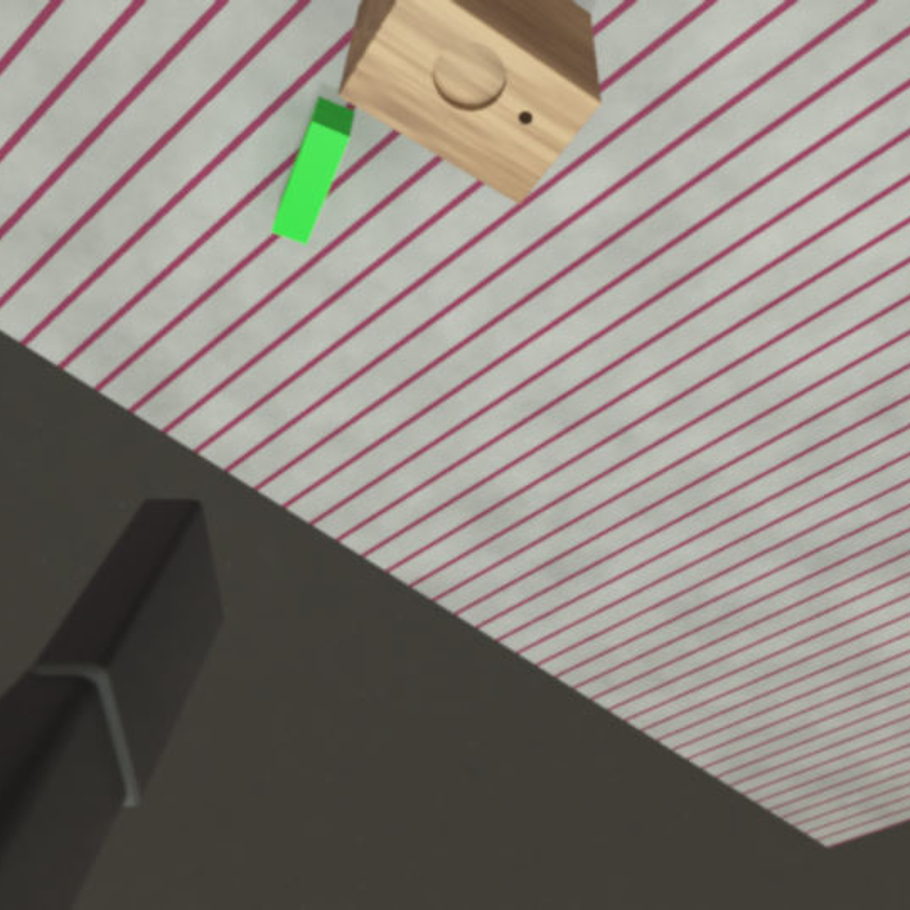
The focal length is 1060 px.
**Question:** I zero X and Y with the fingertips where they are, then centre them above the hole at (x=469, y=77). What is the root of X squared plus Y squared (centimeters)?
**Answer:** approximately 7 cm

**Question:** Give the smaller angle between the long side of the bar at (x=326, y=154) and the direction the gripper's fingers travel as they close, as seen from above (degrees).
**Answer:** approximately 63°

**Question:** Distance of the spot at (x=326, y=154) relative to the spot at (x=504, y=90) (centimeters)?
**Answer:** approximately 11 cm

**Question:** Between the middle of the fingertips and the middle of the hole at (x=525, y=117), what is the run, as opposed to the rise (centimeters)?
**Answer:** approximately 9 cm

